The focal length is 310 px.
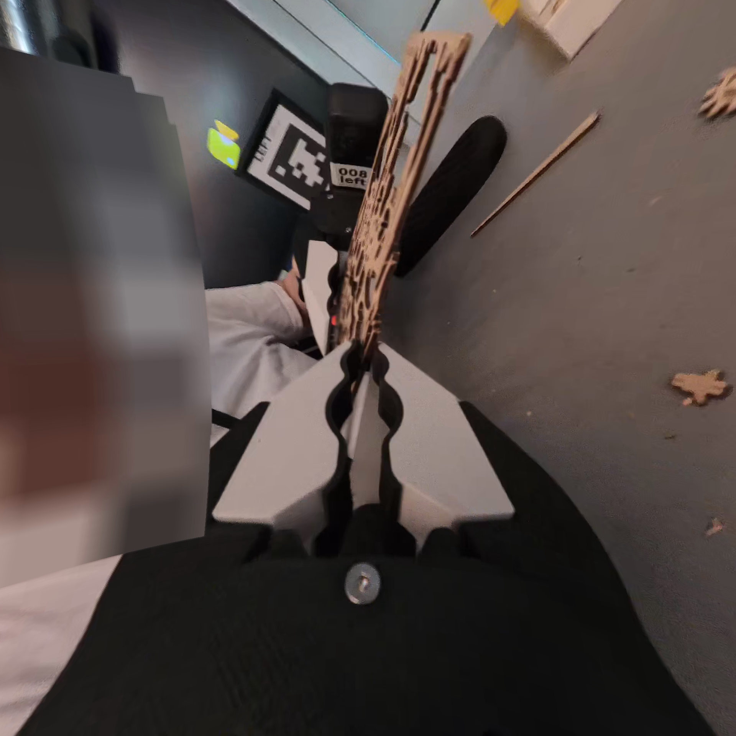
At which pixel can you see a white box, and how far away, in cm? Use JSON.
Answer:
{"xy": [574, 28], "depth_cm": 23.4}

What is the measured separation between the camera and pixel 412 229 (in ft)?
1.248

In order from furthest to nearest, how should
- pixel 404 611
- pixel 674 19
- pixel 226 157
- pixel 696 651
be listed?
pixel 226 157 > pixel 674 19 > pixel 696 651 > pixel 404 611

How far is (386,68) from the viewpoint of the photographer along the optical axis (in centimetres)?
222.2

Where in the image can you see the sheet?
(382,223)

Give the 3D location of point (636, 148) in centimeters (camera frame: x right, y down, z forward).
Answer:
(13.7, -11.2, 15.7)

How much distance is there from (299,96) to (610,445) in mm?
1613

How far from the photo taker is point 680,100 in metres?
0.146

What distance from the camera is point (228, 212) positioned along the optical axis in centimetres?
160.5

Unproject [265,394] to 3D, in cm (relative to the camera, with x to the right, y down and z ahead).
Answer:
(-11.6, 3.0, 35.0)

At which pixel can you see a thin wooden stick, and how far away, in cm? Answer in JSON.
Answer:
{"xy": [533, 174], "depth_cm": 22.2}

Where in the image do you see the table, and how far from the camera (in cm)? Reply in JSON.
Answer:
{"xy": [597, 318], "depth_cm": 13.7}

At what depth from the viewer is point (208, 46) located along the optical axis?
45.54 inches

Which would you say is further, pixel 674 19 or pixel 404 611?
pixel 674 19

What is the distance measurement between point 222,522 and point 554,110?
343mm

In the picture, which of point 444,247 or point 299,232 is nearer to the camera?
point 299,232

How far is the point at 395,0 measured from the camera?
78.50 inches

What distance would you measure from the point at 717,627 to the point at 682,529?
0.071 ft

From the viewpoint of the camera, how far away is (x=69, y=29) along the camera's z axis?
3.848ft

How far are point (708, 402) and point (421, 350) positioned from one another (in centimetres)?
18.8

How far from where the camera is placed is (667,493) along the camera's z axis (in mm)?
93
